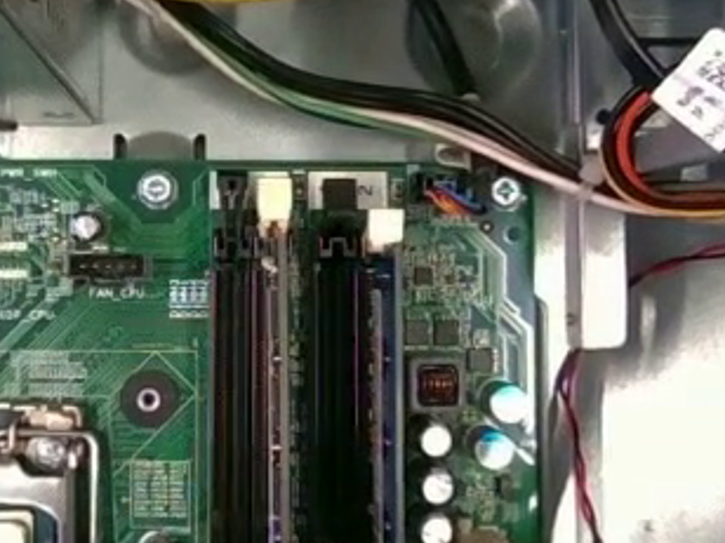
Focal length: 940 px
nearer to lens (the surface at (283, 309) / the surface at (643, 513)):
surface at (283, 309)
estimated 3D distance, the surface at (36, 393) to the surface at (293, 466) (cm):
5
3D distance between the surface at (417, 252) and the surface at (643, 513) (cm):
8
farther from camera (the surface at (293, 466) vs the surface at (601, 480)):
surface at (601, 480)
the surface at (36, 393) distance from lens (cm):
19
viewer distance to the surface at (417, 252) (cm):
20
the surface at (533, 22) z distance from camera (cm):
21
